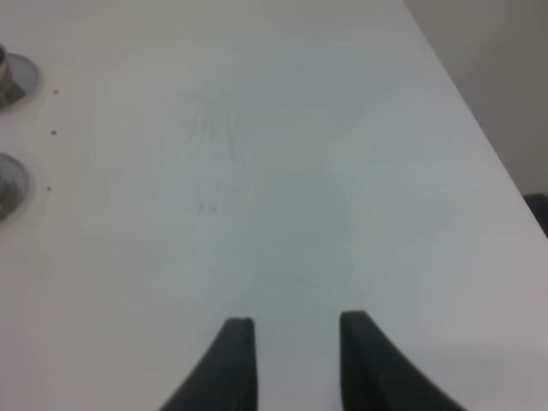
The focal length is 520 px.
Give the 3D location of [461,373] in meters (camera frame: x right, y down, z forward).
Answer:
(0.139, 0.125, 0.394)

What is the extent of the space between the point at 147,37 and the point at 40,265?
32.1 cm

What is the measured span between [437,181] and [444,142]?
0.191 feet

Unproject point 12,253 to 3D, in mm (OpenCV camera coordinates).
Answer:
(-217, 39, 434)

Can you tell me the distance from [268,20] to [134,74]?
0.626ft

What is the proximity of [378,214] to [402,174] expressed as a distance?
0.06m

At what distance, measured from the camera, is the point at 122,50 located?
609 millimetres

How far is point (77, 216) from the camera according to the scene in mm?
461

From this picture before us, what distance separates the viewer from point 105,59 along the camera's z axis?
0.60 meters

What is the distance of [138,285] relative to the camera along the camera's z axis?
42.3 centimetres

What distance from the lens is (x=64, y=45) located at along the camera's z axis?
1.992 feet

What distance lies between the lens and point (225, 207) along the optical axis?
477mm

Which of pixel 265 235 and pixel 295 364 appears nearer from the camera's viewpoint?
pixel 295 364

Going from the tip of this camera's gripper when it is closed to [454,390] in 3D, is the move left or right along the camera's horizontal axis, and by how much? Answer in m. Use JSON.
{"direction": "right", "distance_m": 0.128}

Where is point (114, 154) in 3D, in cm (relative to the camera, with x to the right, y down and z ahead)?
(-15.7, -5.0, 50.8)

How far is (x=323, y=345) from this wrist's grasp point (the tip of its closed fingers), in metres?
0.29

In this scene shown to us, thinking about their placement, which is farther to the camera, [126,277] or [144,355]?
[126,277]

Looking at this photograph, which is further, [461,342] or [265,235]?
[265,235]

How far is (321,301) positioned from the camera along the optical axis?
42.3 centimetres

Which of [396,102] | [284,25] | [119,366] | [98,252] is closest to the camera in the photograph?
[119,366]

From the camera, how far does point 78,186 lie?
482 mm

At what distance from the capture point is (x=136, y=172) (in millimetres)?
496

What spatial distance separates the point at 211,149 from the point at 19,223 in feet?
0.60

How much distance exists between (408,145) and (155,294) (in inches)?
11.57

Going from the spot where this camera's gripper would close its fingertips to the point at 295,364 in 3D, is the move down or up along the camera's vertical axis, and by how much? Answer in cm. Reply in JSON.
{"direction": "down", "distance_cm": 8.8}

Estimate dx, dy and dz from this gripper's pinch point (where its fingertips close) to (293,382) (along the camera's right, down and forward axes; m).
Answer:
(0.010, 0.099, 0.262)

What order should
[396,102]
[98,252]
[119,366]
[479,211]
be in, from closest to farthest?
[119,366] → [98,252] → [479,211] → [396,102]
